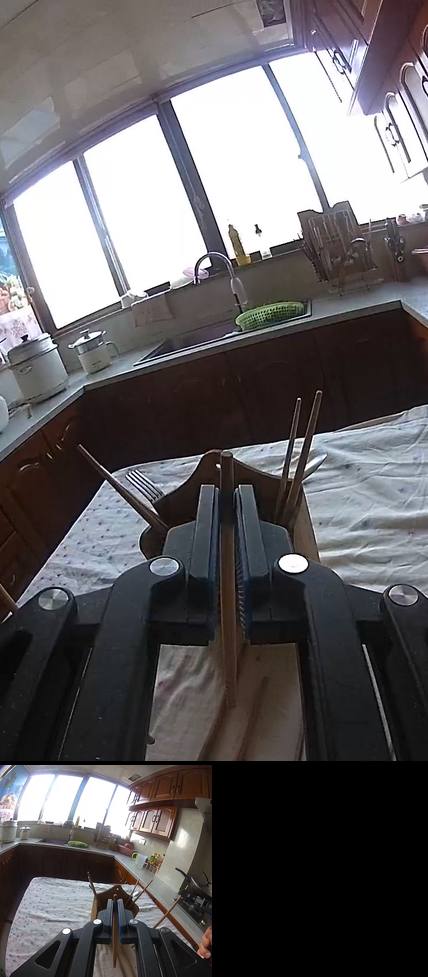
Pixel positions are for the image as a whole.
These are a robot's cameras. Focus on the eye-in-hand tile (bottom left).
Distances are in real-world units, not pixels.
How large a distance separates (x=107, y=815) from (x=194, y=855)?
1691mm

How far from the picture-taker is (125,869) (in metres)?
1.056

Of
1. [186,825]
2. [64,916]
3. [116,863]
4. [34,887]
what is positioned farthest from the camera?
[116,863]

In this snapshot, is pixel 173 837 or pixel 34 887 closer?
pixel 34 887

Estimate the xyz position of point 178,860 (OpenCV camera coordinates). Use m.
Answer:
(0.671, -0.106, 0.763)

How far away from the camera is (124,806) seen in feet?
5.594

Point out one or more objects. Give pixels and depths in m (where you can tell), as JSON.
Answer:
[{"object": "cloth-covered table", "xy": [51, 903], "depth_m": 0.380}, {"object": "wooden chopstick", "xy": [115, 938]}, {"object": "wooden utensil holder", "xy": [113, 895]}]

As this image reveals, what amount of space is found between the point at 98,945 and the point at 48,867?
1227 millimetres

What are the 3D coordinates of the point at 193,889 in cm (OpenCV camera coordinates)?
(61.9, 12.3, 50.4)

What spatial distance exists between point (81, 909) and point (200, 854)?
3.309 ft

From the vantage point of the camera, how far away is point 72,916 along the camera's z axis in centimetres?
35.7

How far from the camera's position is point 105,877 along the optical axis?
4.831 feet

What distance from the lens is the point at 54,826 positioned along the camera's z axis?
1.427 meters

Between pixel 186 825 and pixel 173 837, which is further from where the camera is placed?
pixel 173 837

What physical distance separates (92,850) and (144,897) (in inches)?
37.41

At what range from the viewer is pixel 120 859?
1.253m

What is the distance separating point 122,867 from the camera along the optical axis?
1138 millimetres

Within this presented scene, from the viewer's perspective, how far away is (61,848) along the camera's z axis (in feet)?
3.766
